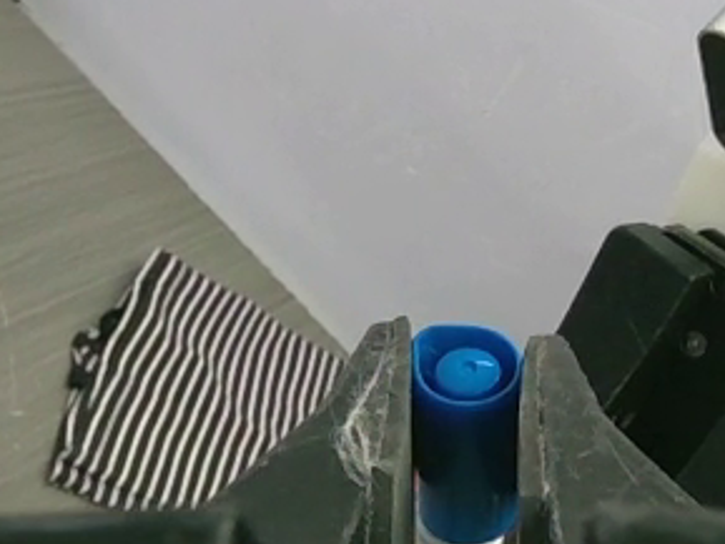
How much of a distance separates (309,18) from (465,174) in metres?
0.186

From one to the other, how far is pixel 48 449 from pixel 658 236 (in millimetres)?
486

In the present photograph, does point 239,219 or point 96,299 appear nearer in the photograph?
point 96,299

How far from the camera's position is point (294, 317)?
825 mm

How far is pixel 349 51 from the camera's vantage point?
81.7 cm

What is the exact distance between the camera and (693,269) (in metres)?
0.190

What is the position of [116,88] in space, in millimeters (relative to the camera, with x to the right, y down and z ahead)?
(-224, -169, 928)

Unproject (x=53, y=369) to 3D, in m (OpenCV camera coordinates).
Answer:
(-0.192, 0.061, 0.646)

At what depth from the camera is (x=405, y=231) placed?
839mm

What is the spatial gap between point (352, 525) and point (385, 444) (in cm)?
2.2

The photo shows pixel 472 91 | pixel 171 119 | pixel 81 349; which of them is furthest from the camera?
pixel 171 119

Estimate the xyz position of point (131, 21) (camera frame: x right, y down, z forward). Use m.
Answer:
(-0.207, -0.228, 0.910)

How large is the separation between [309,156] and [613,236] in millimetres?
675

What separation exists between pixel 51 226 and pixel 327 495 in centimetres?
68.2

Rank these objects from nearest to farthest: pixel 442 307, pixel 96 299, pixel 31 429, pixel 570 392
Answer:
pixel 570 392 < pixel 31 429 < pixel 96 299 < pixel 442 307

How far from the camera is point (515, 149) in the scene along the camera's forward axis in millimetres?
773

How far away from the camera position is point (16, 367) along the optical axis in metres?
0.631

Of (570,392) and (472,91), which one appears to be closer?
(570,392)

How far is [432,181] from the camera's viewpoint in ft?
2.670

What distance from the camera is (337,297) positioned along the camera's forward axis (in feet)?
2.856

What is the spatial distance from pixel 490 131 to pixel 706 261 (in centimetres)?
59.4

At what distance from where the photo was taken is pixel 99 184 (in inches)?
31.23

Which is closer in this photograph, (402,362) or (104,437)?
(402,362)
